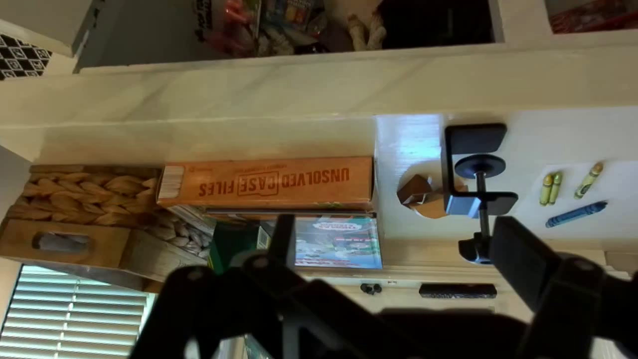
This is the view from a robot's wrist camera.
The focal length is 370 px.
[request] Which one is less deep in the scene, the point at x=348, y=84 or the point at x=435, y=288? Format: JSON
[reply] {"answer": "point at x=348, y=84"}
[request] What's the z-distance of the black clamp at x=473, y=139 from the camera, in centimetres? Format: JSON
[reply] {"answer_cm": 33.2}
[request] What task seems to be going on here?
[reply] A gripper seems to be reaching toward objects on a pale surface, perhaps to pick one up.
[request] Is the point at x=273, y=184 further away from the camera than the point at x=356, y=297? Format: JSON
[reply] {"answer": false}
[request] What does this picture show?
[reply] A dark gripper reaches toward a pale surface holding a black clamp, crayons, game boxes and a wooden box with a woven top.
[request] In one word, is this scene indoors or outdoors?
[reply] Indoors
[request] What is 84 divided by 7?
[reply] It is 12
